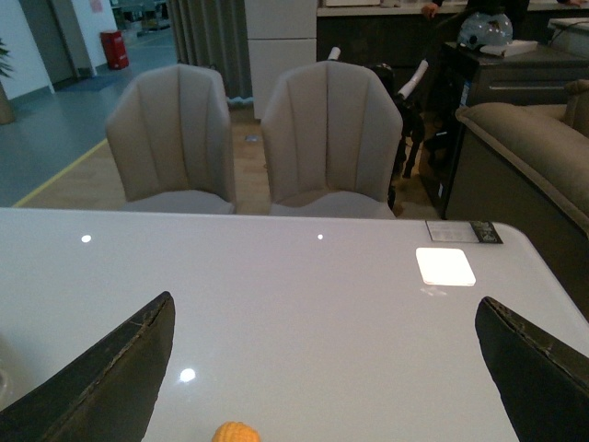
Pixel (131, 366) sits eight centimetres from the camera.
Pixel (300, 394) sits forty-six centimetres from the camera.
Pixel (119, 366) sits seven centimetres from the camera.
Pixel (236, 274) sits sixty-five centimetres from the camera.
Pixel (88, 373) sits seven centimetres from the camera.
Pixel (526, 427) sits eight centimetres from the camera.
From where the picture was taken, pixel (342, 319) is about fifty-six centimetres away.
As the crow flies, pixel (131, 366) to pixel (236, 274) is fifty-eight centimetres.
